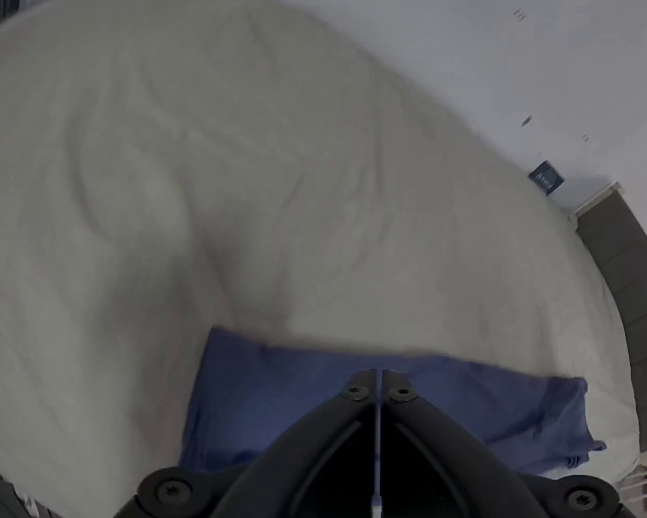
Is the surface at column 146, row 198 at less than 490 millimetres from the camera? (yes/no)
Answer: Yes
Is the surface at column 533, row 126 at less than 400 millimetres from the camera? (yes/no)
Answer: No
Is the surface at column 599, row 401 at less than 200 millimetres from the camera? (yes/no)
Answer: No
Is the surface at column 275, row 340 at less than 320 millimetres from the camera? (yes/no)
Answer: Yes
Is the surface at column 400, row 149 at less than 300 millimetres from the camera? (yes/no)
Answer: No
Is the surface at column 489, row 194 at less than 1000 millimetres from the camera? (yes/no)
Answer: Yes
